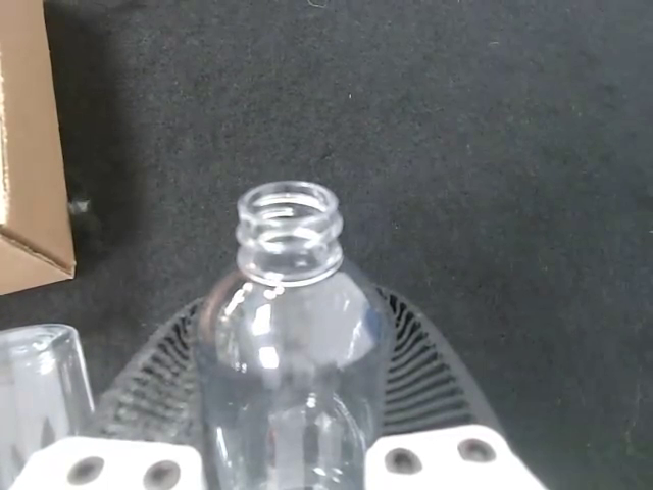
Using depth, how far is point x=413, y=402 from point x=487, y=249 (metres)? 0.133
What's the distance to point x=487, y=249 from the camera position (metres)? 0.211
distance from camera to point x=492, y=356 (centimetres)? 19.6
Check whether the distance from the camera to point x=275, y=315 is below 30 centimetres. yes
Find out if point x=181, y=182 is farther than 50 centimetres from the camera no
